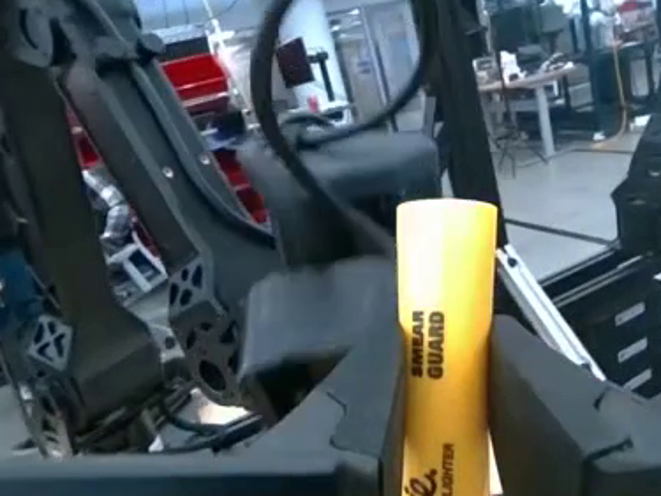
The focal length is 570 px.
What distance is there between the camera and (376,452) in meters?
0.059

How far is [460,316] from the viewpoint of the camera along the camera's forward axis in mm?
94

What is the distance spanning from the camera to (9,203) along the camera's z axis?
38.5 cm

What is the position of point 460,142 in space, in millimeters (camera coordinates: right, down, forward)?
(118, -96, 507)

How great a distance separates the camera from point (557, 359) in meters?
0.083

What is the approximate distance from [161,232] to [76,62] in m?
0.092

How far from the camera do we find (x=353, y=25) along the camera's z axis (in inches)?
156.66

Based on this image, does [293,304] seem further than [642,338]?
No

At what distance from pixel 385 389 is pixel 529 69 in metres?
4.989

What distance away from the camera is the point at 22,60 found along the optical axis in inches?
13.56

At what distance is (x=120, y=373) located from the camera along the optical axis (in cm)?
43.1

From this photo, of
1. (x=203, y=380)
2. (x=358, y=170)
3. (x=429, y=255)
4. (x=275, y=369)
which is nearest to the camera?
(x=429, y=255)

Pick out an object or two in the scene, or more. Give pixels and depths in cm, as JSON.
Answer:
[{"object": "yellow marker", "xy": [443, 332], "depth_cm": 9.4}]

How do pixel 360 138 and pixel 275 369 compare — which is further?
pixel 360 138

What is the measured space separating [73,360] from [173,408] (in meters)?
0.115

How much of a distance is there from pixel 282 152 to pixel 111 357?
0.284 m

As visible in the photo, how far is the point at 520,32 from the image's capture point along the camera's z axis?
451.3 centimetres

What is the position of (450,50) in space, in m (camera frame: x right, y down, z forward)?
(0.105, -0.172, 0.487)
